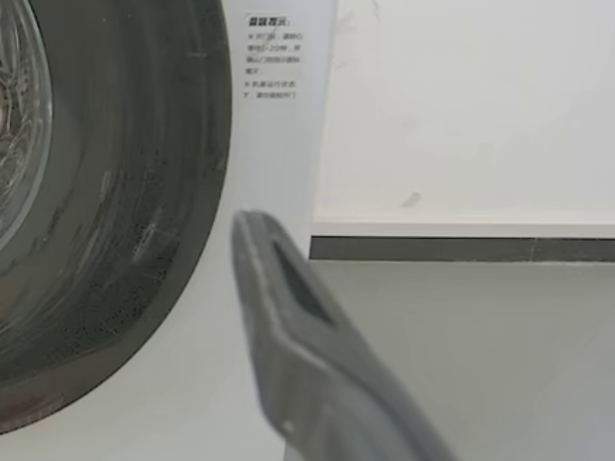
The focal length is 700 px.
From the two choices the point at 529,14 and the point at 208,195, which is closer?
the point at 208,195

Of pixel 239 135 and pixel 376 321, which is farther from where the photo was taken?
pixel 376 321

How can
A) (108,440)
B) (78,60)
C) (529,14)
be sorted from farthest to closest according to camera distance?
(529,14) > (108,440) > (78,60)

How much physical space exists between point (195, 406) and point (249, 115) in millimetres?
224

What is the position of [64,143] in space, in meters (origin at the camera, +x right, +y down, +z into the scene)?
(-0.132, -0.049, 0.372)

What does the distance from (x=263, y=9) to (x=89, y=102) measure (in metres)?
0.105

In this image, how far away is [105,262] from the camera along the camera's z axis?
0.397m

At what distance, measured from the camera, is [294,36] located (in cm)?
38.9

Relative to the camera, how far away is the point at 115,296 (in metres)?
0.406

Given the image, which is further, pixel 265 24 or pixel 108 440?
pixel 108 440

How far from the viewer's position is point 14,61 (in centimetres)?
38.3

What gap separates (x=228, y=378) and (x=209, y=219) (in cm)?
16.7

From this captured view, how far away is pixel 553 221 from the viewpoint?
1.216 m

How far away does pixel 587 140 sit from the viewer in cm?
115.5

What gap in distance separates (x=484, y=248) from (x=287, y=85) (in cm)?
87.2

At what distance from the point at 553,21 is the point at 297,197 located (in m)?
0.747

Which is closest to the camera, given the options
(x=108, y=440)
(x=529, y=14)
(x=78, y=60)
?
(x=78, y=60)

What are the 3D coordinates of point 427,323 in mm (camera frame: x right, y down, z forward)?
(155, 126, 1068)

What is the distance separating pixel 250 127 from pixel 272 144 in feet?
0.054

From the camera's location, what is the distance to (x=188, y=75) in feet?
1.124

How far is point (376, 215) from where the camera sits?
116.6 cm

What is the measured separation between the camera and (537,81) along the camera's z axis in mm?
1095

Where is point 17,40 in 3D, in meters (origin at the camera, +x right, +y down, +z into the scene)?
(-0.160, -0.109, 0.368)
